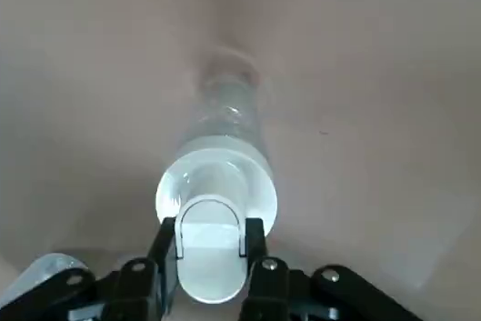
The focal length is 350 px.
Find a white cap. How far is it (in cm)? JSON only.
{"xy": [216, 186], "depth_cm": 14.7}
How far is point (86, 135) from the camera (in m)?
0.414
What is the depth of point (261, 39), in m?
0.388
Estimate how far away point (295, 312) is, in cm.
9.8
